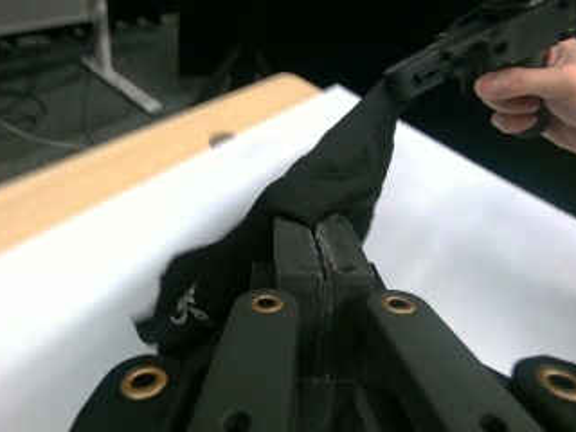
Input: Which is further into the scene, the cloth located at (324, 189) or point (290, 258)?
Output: the cloth located at (324, 189)
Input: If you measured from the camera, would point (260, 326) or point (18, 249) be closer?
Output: point (260, 326)
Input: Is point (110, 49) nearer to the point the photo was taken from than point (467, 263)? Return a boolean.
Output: false
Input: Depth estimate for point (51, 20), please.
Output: about 56.7 in
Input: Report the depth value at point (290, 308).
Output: about 2.8 in
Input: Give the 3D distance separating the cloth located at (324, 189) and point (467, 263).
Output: about 14.2 in
